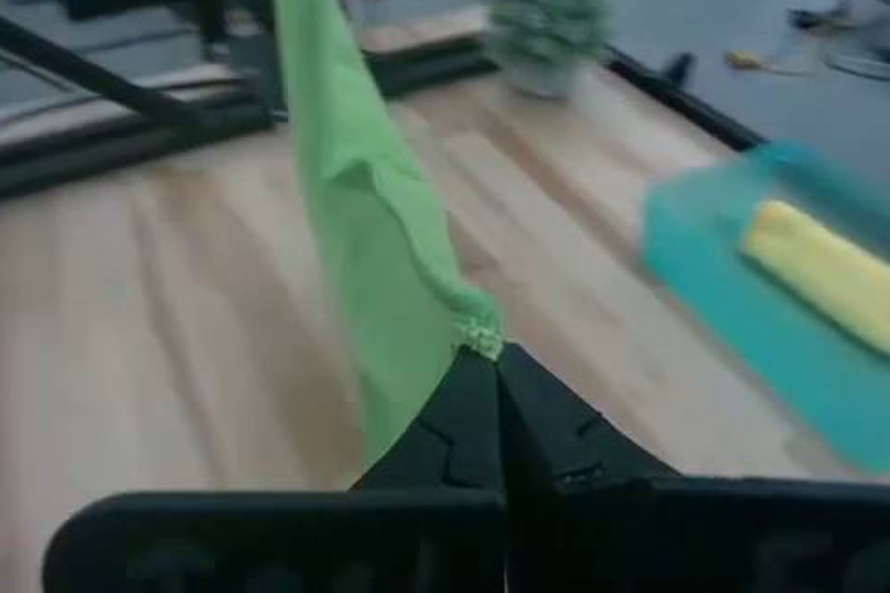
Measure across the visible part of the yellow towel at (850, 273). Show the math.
Physical size ≈ 5.7 cm
Edges: (825, 313), (866, 250)
Apparent size = sqrt((866 - 825)^2 + (313 - 250)^2) = 75 px
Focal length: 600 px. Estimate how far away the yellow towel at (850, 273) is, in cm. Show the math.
Distance = focal length * physical size / apparent size = 600 * 5.7 / 75 = 45.6 cm
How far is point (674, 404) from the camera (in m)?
0.419
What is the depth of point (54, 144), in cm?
60.7
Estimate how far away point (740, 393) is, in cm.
42.7
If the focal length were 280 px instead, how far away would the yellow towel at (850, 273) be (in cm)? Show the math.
Distance = focal length * physical size / apparent size = 280 * 5.7 / 75 = 21.3 cm
